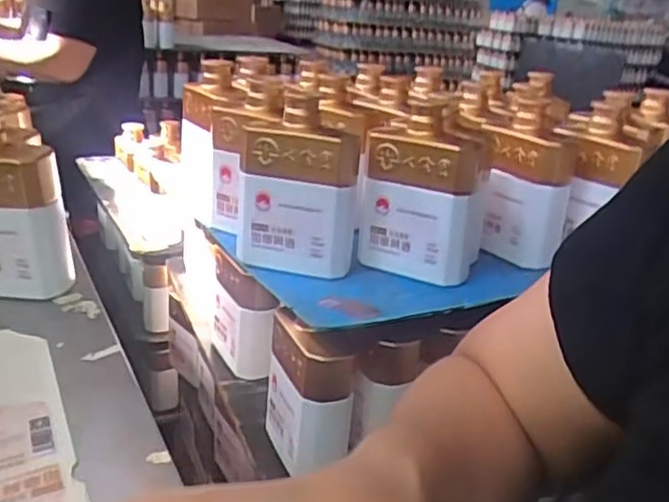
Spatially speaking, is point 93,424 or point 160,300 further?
point 160,300

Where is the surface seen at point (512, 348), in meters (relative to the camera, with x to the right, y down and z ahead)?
(0.087, 0.048, 0.325)

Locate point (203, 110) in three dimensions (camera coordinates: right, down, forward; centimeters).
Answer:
(-14.9, -16.0, 75.3)

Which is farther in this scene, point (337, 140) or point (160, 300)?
point (160, 300)

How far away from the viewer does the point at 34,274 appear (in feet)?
2.010

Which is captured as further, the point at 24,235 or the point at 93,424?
the point at 24,235

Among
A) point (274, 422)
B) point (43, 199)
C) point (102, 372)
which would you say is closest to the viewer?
point (102, 372)

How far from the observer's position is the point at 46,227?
1.969 ft

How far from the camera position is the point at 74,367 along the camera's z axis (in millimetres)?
524

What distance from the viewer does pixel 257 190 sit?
2.011 ft

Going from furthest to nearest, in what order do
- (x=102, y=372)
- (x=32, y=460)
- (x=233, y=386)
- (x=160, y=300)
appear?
1. (x=160, y=300)
2. (x=233, y=386)
3. (x=102, y=372)
4. (x=32, y=460)

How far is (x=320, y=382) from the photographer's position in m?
0.575

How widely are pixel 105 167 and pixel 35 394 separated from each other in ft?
3.718

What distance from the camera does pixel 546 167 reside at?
64.9 cm

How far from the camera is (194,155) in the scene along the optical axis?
1.037m

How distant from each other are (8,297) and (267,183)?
27.0cm

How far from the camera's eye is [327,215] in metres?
0.603

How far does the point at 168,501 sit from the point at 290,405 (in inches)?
17.98

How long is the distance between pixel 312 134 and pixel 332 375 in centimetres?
21.1

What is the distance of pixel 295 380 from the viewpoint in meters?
0.589

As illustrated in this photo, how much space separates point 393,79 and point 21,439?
20.05 inches

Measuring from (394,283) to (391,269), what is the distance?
2.4 cm

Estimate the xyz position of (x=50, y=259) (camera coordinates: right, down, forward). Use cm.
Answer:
(-26.5, 0.8, 61.7)
